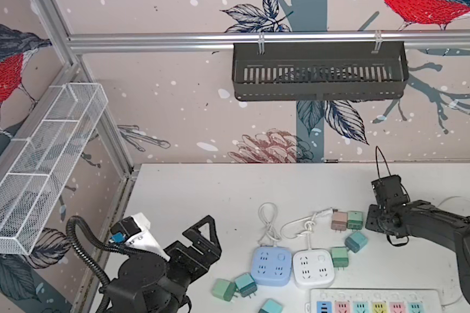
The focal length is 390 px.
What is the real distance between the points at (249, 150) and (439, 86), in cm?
58.7
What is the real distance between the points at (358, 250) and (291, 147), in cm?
40.7
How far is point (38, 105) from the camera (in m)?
0.863
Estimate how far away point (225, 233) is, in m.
1.081
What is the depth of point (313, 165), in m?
1.278
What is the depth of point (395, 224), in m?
0.816
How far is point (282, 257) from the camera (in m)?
0.984
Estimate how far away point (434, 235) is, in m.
0.705
